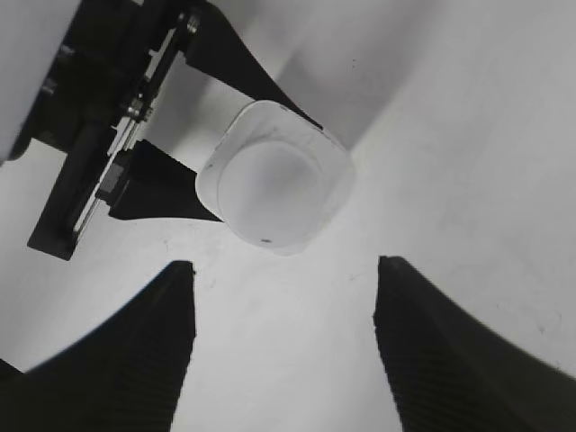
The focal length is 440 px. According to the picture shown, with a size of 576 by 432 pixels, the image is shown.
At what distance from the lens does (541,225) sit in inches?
10.59

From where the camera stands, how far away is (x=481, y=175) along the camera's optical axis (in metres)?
0.265

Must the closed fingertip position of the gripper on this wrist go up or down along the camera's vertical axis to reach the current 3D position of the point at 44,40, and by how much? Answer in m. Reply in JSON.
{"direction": "up", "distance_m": 0.059}

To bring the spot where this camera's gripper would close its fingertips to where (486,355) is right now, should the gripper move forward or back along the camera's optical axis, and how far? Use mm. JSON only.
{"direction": "back", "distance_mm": 46}

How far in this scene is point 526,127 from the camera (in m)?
0.258

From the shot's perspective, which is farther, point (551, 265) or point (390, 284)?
point (551, 265)

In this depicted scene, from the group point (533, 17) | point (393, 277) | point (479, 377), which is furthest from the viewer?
point (533, 17)

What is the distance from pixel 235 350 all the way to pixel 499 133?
216mm

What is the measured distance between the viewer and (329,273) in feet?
0.931

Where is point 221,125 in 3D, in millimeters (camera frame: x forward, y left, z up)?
(269, 42, 45)

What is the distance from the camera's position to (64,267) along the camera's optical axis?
297 millimetres

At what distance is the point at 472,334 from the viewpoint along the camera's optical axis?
0.267 ft

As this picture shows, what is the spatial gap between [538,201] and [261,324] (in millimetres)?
189

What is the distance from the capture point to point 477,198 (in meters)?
0.268

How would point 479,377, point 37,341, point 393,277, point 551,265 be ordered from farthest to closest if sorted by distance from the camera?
1. point 37,341
2. point 551,265
3. point 393,277
4. point 479,377

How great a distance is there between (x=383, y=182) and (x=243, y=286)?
11.3cm

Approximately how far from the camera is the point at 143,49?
0.164 meters

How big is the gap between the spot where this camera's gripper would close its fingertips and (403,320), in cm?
3.5

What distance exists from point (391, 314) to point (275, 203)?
0.199 feet

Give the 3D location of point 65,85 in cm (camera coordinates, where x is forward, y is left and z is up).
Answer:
(14.8, 7.5, 3.8)

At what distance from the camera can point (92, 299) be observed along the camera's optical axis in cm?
29.9

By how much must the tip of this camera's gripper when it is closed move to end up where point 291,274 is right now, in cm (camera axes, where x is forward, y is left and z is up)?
(16.5, -0.2, -2.3)

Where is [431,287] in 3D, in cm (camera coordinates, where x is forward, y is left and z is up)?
(10.0, -3.2, -2.0)

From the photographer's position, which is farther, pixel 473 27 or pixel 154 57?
pixel 473 27

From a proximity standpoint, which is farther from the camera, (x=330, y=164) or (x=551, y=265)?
(x=551, y=265)

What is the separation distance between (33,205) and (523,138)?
30.8 centimetres
